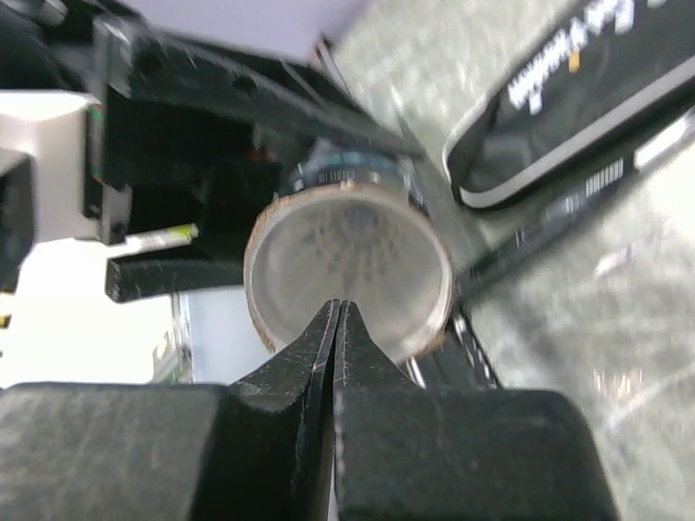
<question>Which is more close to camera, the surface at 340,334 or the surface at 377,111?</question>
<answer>surface at 340,334</answer>
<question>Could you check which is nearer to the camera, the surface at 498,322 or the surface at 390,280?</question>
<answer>surface at 390,280</answer>
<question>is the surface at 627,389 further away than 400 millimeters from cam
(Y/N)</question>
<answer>N</answer>
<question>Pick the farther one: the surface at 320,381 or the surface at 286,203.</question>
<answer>surface at 286,203</answer>
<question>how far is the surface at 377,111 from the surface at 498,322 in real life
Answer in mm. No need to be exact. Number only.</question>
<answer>312</answer>
